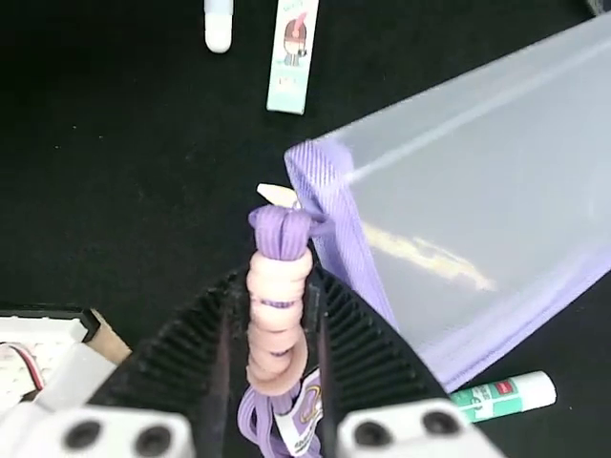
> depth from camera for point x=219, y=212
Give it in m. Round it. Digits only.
0.22
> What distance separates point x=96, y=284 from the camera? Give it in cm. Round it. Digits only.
23
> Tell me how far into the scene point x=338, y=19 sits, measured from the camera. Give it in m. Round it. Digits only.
0.20
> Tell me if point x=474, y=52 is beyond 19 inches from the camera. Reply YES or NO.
NO
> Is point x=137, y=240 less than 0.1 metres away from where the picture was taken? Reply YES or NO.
NO
